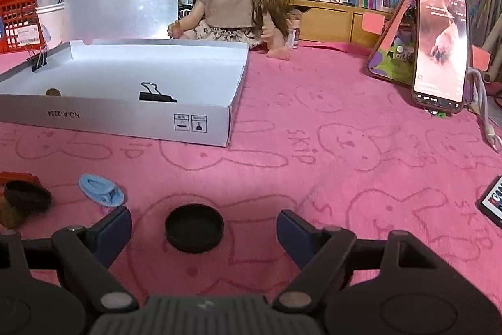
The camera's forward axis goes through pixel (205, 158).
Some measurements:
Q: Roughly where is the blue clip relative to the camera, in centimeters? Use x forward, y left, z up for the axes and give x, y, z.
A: (19.0, 6.8, -3.3)
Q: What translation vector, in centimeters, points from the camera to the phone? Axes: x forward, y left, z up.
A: (30.6, -31.0, 11.8)
